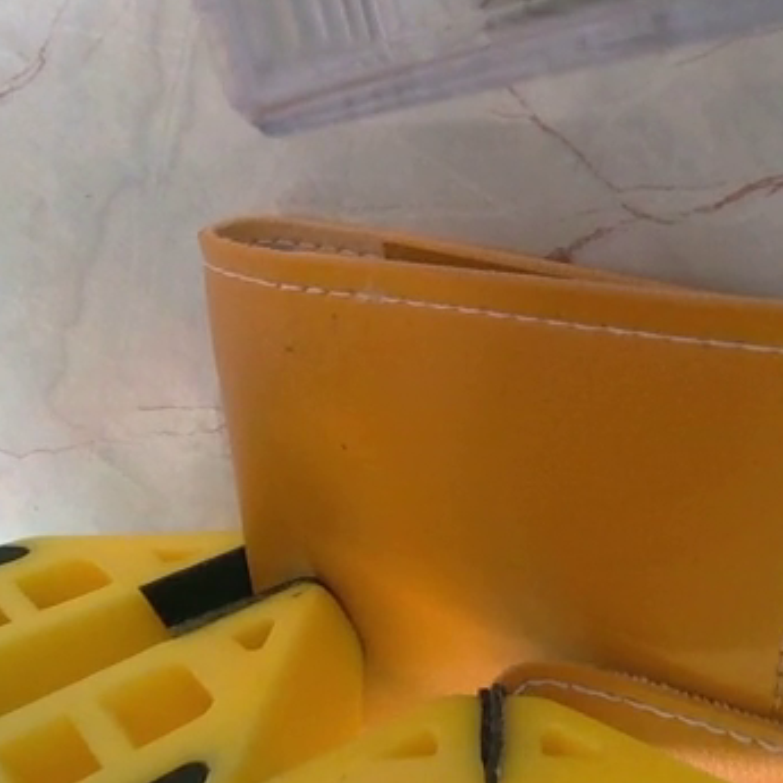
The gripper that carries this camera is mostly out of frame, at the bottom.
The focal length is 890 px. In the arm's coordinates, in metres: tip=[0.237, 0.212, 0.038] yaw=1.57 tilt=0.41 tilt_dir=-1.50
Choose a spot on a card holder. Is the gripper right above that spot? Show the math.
Card holder: at (534, 480)
Going straight down, the gripper lands at: (534, 667)
Offset right in the image: about -0.001 m
Offset up in the image: about 0.025 m
Image right, in the arm's axes = (cos(yaw), sin(yaw)) = (cos(1.57), sin(1.57)) = (0.001, 1.000)
Image up, in the arm's axes = (-sin(yaw), cos(yaw)) = (-1.000, 0.001)
Move = offset right * image right + offset up * image up = -0.001 * (0.001, 1.000) + 0.025 * (-1.000, 0.001) = (-0.025, -0.001) m
Goal = tip + move = (0.237, 0.212) + (-0.025, -0.001) = (0.212, 0.211) m
Distance to move = sqrt((-0.025)^2 + (-0.001)^2) = 0.025 m
Lined up (within 0.02 m)? 0.025 >= 0.02, so no
